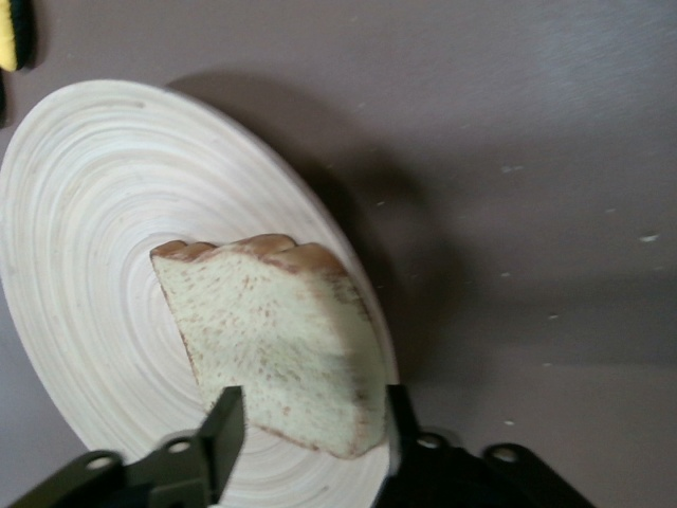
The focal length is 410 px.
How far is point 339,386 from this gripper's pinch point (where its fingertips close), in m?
0.018

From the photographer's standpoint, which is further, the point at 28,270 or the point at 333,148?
the point at 28,270

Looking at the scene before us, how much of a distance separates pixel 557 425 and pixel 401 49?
0.190 metres

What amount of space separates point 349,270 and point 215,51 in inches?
5.60

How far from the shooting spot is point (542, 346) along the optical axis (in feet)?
0.618

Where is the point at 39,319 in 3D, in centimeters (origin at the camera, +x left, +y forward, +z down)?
(22.8, 30.7, 4.8)

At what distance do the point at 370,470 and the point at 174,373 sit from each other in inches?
6.42

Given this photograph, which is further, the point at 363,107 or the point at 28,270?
the point at 28,270

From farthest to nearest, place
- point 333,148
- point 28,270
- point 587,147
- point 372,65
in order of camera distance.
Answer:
point 28,270 → point 333,148 → point 372,65 → point 587,147

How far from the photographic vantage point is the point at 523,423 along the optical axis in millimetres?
204

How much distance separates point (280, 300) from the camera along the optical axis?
18.2 cm

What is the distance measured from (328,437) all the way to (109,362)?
0.208 meters

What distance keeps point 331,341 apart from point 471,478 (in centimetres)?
8.0

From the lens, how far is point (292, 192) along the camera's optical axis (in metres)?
0.172

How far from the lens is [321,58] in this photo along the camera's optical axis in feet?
0.633

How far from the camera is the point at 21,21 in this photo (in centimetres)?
26.2

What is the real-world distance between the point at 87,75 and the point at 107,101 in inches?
3.51

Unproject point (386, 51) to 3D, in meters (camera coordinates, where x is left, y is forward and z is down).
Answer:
(-0.020, 0.179, -0.090)

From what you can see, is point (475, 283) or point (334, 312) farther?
point (475, 283)

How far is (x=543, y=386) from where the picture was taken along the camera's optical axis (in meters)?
0.194

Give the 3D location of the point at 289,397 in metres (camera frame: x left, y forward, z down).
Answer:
(0.025, 0.202, 0.070)

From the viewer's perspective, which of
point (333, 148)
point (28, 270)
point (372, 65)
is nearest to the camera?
point (372, 65)

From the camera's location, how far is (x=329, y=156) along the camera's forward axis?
0.207 meters

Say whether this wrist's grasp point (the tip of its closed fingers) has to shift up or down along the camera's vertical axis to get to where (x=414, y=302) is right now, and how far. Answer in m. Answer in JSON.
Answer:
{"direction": "up", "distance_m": 0.036}

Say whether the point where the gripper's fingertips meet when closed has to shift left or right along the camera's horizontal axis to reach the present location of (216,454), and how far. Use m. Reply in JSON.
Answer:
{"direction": "left", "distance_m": 0.027}

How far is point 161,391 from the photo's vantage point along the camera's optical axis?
30.3cm

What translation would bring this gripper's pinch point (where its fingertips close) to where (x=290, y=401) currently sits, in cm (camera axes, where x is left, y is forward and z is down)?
(1.4, 3.9, 1.3)
